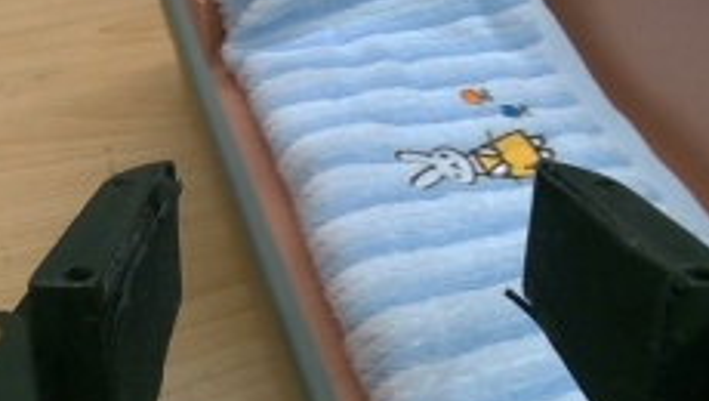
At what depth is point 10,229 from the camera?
0.779 feet

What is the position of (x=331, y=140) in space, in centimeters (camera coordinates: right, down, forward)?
(-0.9, -2.2, 24.4)

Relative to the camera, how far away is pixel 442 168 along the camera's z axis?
248mm

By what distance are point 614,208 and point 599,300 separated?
0.040ft

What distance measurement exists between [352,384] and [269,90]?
117 millimetres

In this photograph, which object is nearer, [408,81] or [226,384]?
[226,384]

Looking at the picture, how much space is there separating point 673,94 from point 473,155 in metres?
0.085

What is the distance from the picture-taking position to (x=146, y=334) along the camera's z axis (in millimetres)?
81

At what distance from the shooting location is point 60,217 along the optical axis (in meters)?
0.243

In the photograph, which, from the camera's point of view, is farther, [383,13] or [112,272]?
[383,13]

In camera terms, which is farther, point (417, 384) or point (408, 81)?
point (408, 81)

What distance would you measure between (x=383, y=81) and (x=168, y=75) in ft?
0.334

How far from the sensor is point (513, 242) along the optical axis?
0.233m

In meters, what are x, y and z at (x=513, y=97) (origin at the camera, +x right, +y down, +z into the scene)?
(0.064, -0.042, 0.279)

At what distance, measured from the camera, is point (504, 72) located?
0.289 metres

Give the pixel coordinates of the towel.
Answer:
(433, 174)

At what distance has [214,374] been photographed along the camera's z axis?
0.214 meters

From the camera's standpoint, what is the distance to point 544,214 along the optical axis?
10.1 cm
